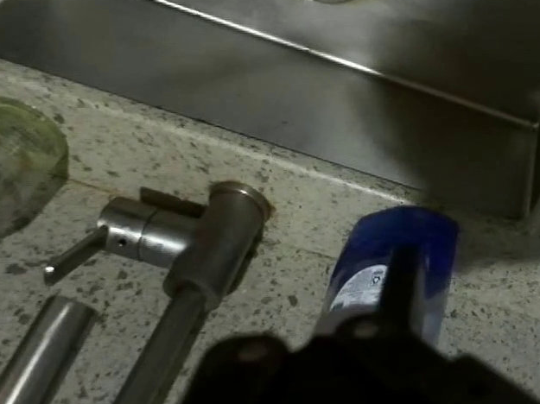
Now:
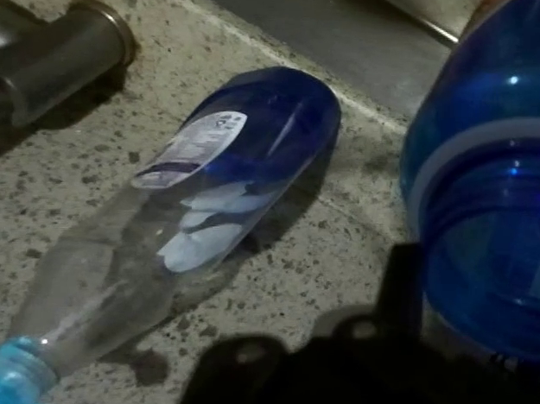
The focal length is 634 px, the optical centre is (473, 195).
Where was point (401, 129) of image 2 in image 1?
[510, 232]
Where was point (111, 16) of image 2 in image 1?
[244, 190]
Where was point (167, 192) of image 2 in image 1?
hidden
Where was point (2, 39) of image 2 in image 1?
[180, 243]
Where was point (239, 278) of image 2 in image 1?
hidden
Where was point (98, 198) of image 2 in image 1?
hidden
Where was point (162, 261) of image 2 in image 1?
out of view
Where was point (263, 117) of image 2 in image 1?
hidden
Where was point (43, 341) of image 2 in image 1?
out of view
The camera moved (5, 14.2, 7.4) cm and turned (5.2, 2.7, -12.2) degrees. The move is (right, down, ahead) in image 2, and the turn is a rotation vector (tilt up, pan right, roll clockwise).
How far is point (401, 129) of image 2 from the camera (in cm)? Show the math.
In image 1: (510, 232)
Lens distortion: small
With the camera's turn undone = (510, 232) rotated by (-5.2, -2.7, 12.2) degrees = (466, 294)
Disparity in y = 294 − 129 = 165 px
Pixels from centre = 294 − 195 = 99 px
Depth = (focal length × move down − pixels from centre × move ahead) ÷ disparity = (634 × 14.2 − 99 × 7.4) ÷ 165 = (9002.8 − 732.6) ÷ 165 = 8270.2 ÷ 165 = 50.1 cm
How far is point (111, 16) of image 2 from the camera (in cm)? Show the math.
In image 1: (244, 190)
Lens distortion: small
With the camera's turn undone = (244, 190) rotated by (-5.2, -2.7, 12.2) degrees = (210, 195)
Disparity in y = 195 − 16 = 179 px
Pixels from centre = 195 − 195 = 0 px
Depth = (focal length × move down − pixels from centre × move ahead) ÷ disparity = (634 × 14.2 − 0 × 7.4) ÷ 179 = (9002.8 − 0) ÷ 179 = 9002.8 ÷ 179 = 50.3 cm
